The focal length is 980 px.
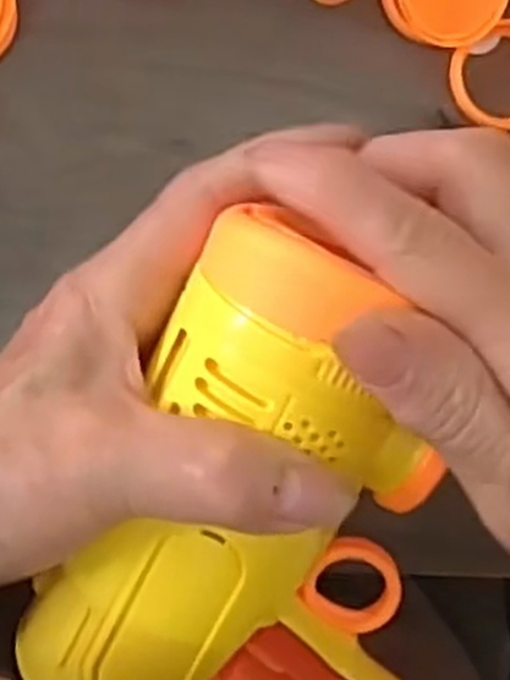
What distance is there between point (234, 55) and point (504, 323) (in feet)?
0.48

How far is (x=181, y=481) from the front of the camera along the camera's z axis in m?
0.20

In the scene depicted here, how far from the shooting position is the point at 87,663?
236mm

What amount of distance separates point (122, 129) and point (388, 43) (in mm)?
89

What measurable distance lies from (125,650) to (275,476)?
0.06 meters

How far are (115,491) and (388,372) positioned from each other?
2.39 inches

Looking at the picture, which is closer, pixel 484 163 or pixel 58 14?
pixel 484 163

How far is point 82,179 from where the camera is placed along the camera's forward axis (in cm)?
29.7

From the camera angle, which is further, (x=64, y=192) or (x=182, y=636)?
(x=64, y=192)

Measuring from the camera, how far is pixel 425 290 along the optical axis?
0.20m

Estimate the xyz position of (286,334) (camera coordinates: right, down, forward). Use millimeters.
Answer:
(7, -1, 210)

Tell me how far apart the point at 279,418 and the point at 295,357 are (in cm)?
1.4

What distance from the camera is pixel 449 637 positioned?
0.39 metres

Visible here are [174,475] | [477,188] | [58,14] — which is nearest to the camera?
[174,475]

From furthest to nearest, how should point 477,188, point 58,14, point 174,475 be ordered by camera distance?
point 58,14, point 477,188, point 174,475

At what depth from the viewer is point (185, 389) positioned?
0.22 m

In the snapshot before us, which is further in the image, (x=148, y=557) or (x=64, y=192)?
(x=64, y=192)

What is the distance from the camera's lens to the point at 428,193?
0.23 metres

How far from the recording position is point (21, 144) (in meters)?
0.29

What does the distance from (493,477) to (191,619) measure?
0.08 metres

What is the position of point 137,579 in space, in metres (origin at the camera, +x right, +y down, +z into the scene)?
(-0.027, 0.055, 0.228)

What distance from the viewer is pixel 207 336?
21.8 cm

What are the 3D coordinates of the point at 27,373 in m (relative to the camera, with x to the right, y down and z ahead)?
(-0.052, 0.008, 0.220)
